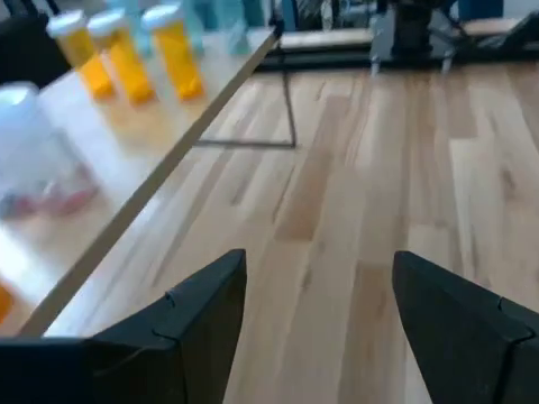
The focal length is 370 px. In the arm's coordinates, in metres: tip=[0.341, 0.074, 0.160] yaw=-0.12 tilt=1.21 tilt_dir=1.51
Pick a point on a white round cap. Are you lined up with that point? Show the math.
White round cap: at (107, 21)
Spot straight below the gripper: below the image
Offset right in the image ≈ -0.139 m
Offset up in the image ≈ 0.212 m
Image right, in the arm's axes = (cos(yaw), sin(yaw)) = (cos(-0.12), sin(-0.12)) = (0.993, -0.120)
Image up, in the arm's axes = (-sin(yaw), cos(yaw)) = (0.120, 0.993)
Move = offset right × image right + offset up × image up = -0.139 × (0.993, -0.120) + 0.212 × (0.120, 0.993) = (-0.113, 0.227) m
Goal = tip + move = (0.341, 0.074) + (-0.113, 0.227) = (0.228, 0.301) m
Length of the move = √((-0.113)² + 0.227²) = 0.254 m
Lined up (within 0.02 m)? 0.254 ≥ 0.02, so no
